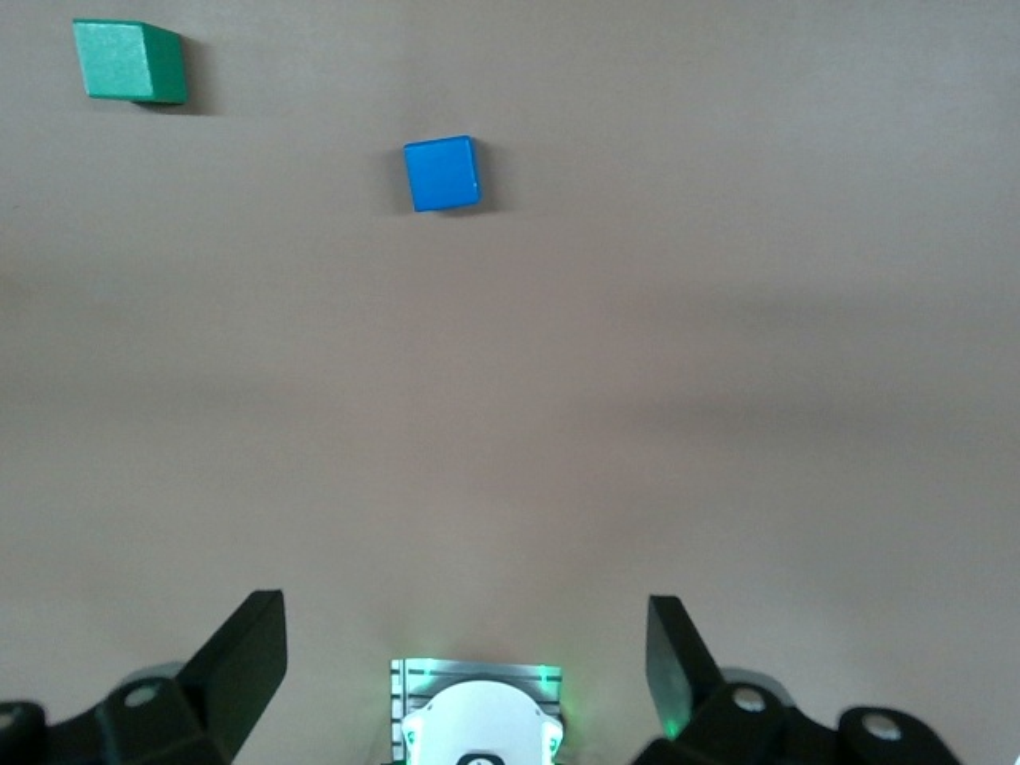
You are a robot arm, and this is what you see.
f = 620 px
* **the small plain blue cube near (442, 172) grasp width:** 54 millimeters
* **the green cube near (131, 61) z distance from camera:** 432 millimeters
